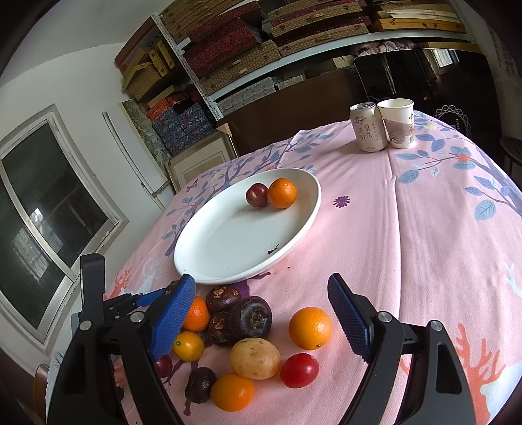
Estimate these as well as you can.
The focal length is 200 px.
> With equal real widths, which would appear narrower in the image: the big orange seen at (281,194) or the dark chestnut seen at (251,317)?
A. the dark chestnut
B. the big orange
B. the big orange
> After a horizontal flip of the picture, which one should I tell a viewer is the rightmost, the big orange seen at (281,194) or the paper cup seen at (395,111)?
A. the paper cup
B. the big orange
B. the big orange
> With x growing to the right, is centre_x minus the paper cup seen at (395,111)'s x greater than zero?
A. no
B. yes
A. no
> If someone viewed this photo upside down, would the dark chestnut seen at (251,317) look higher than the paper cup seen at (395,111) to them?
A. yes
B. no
A. yes
